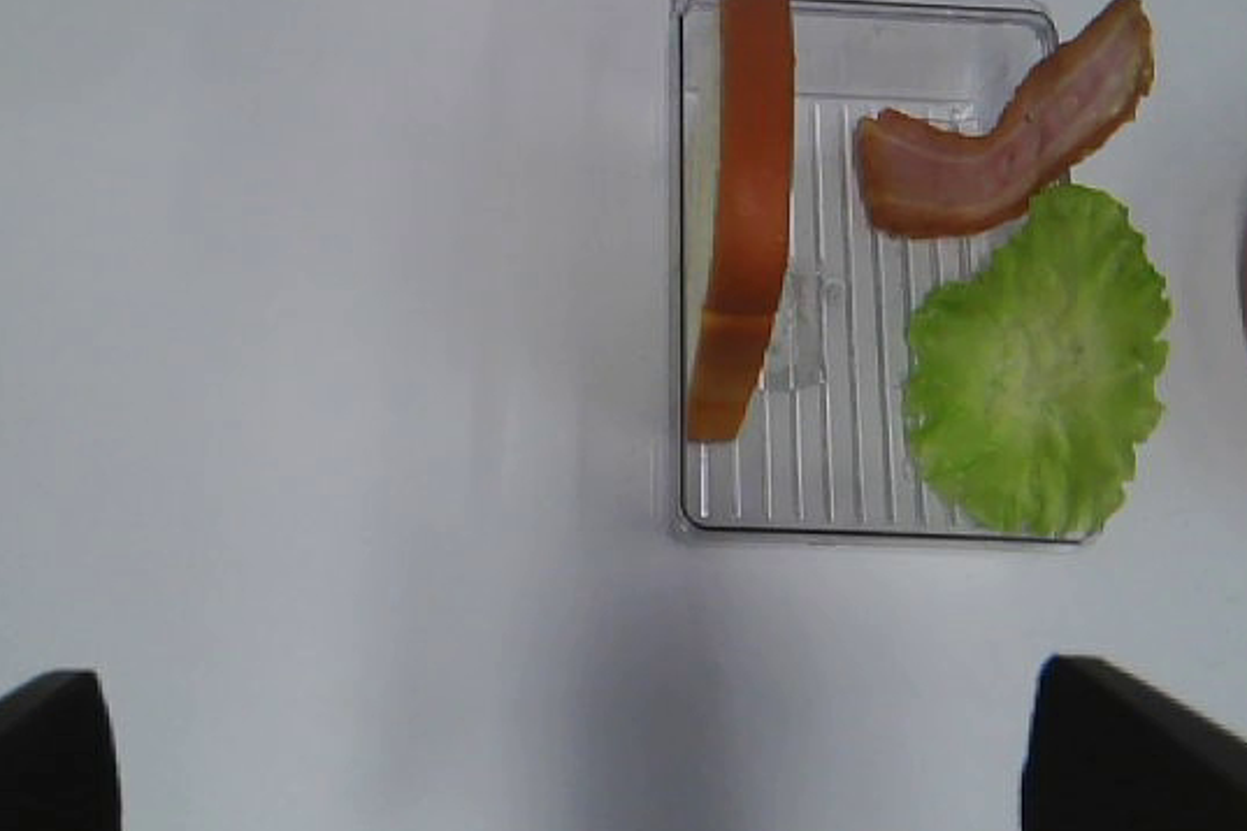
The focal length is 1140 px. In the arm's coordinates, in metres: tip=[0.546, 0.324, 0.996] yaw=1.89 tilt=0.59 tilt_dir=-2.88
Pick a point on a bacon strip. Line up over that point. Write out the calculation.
Bacon strip: pixel (930, 179)
Going straight down, the gripper lands at: (522, 717)
Error right in the image ~ 0.150 m
Error up in the image ~ 0.198 m
Image right, in the arm's axes = (cos(yaw), sin(yaw)) = (cos(1.89), sin(1.89)) = (-0.314, 0.949)
Image up, in the arm's axes = (-sin(yaw), cos(yaw)) = (-0.949, -0.314)
Move = error right * image right + error up * image up = 0.150 * (-0.314, 0.949) + 0.198 * (-0.949, -0.314) = (-0.235, 0.080) m
Target = tip + move = (0.546, 0.324) + (-0.235, 0.080) = (0.311, 0.404) m
Distance to move = sqrt((-0.235)**2 + 0.080**2) = 0.248 m
Lined up before the move (within 0.02 m)? 0.248 >= 0.02, so no
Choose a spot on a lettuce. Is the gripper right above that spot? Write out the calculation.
Lettuce: pixel (1036, 356)
Going straight down, the gripper lands at: (522, 717)
Error right in the image ~ 0.173 m
Error up in the image ~ 0.122 m
Image right, in the arm's axes = (cos(yaw), sin(yaw)) = (cos(1.89), sin(1.89)) = (-0.314, 0.949)
Image up, in the arm's axes = (-sin(yaw), cos(yaw)) = (-0.949, -0.314)
Move = error right * image right + error up * image up = 0.173 * (-0.314, 0.949) + 0.122 * (-0.949, -0.314) = (-0.170, 0.126) m
Target = tip + move = (0.546, 0.324) + (-0.170, 0.126) = (0.376, 0.450) m
Distance to move = sqrt((-0.170)**2 + 0.126**2) = 0.212 m
Lined up (within 0.02 m)? 0.212 >= 0.02, so no
